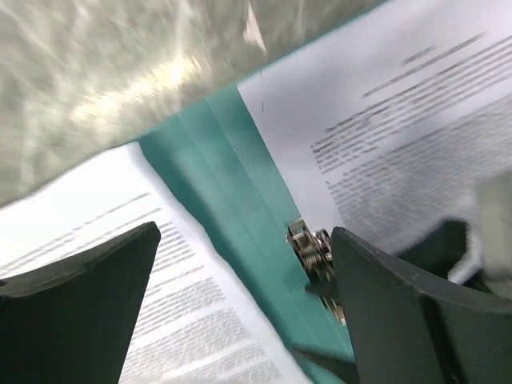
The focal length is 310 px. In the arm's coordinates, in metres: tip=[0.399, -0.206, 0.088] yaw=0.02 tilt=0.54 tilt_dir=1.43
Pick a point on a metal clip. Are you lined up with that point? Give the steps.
Metal clip: pixel (312, 246)
Spot straight below the gripper: (237, 185)
Offset right in the image ~ 0.055 m
Offset up in the image ~ -0.048 m
Image right, in the arm's axes = (cos(yaw), sin(yaw)) = (cos(0.02), sin(0.02)) = (1.000, 0.020)
Image up, in the arm's axes = (-sin(yaw), cos(yaw)) = (-0.020, 1.000)
Move = offset right * image right + offset up * image up = 0.055 * (1.000, 0.020) + (-0.048) * (-0.020, 1.000) = (0.056, -0.047) m
Goal = tip + move = (0.399, -0.206) + (0.056, -0.047) = (0.455, -0.253) m
Distance to move = sqrt(0.056**2 + (-0.047)**2) = 0.073 m
Lined up (within 0.02 m)? 0.073 >= 0.02, so no
